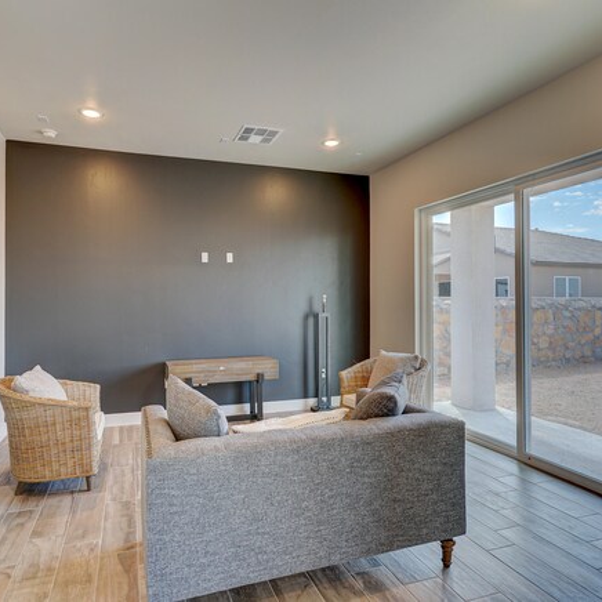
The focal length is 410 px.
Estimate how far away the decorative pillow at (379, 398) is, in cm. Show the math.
Edge pixels: (357, 395), (407, 395)
Real size: about 24.4 cm
Size in the image = 407 - 357 = 50 px
Depth = focal length * real size / size in the image = 410 * 24.4 / 50 = 200.1 cm
